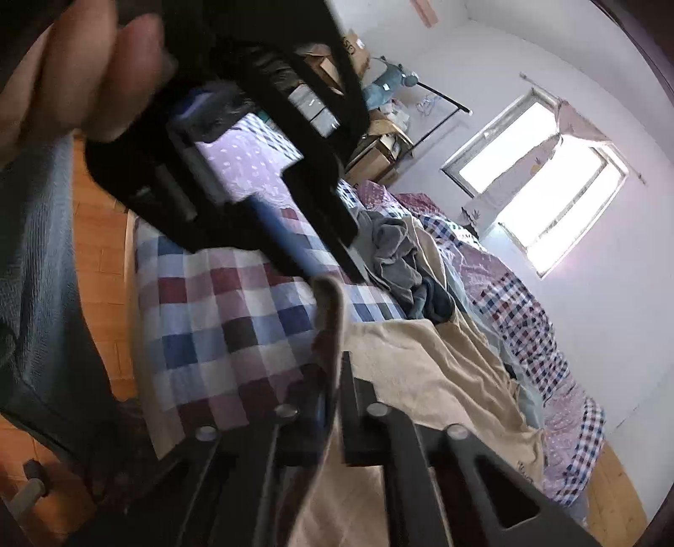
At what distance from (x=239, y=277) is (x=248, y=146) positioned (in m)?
0.29

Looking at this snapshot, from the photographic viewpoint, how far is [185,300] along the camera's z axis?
0.576 feet

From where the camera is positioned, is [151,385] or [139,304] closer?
[151,385]

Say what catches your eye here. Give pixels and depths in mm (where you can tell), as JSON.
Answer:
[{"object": "bright window", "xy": [547, 185]}, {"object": "small-checked quilt", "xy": [526, 319], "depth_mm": 812}]

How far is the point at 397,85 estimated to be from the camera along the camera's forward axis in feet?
4.28

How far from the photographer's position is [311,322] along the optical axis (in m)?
0.21

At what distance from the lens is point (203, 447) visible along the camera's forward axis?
5.8 cm

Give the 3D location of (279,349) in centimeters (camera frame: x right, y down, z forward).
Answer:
(-3.9, 4.2, 18.5)

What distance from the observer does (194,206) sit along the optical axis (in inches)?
3.72

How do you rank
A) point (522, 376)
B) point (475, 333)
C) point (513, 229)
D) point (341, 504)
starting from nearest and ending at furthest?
point (341, 504), point (475, 333), point (522, 376), point (513, 229)

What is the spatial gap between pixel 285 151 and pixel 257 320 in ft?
1.54

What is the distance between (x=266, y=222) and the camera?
102mm

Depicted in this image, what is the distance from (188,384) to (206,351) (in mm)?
28

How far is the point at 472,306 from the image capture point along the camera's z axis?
78.1cm

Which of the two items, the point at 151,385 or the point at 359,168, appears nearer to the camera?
the point at 151,385

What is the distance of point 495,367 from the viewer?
0.47m

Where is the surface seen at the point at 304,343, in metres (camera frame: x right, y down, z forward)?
(-0.021, 0.040, 0.196)

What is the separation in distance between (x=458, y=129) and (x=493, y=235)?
811mm
